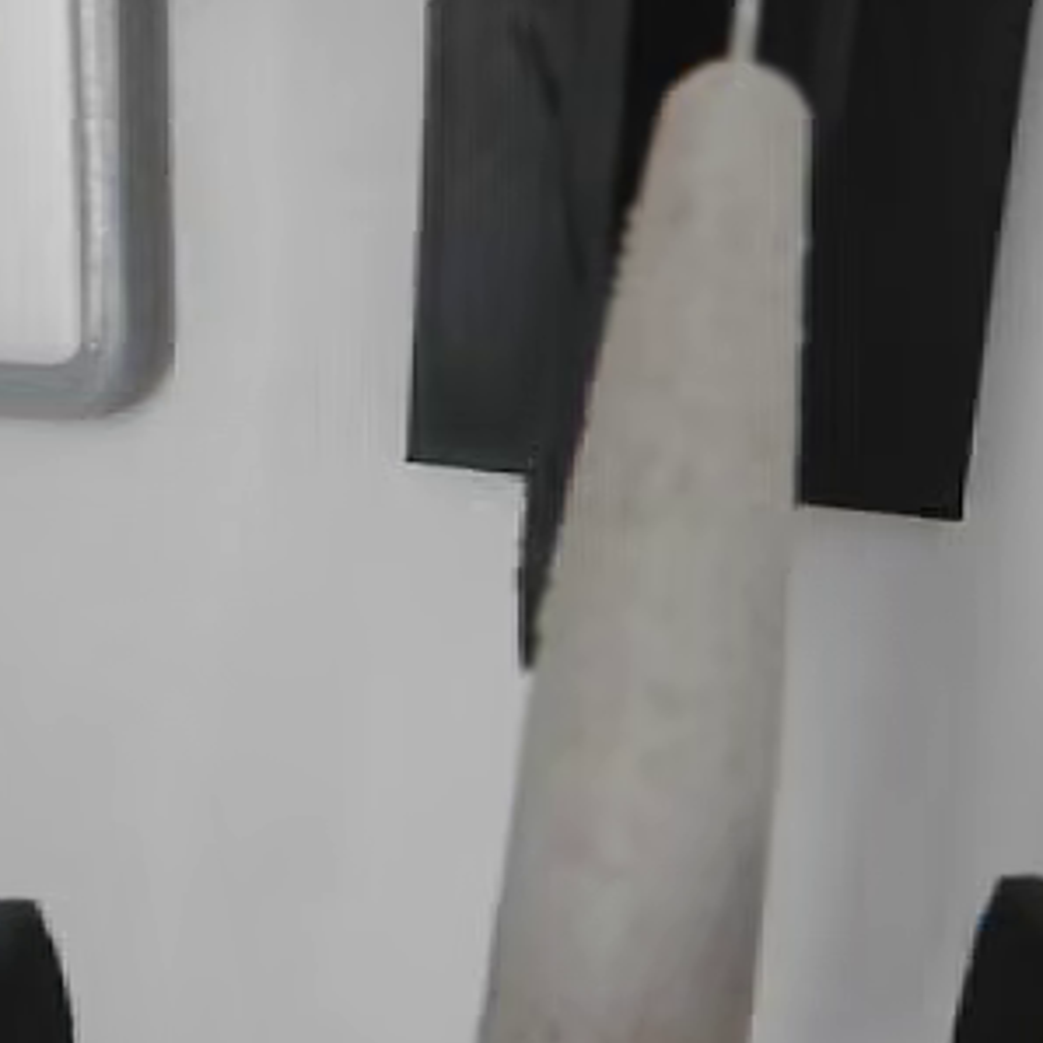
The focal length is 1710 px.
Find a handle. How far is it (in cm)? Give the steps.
Pixel: (631, 768)
Endpoints: (516, 800), (769, 834)
Apparent span = √((769 - 516)² + (834 - 800)²) = 255 px
Actual span ≈ 1.7 cm
Depth = focal length · actual span / apparent span = 1710 · 1.7 / 255 = 11.4 cm
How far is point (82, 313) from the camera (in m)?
0.239
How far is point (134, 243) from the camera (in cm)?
23.6
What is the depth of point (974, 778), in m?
0.249
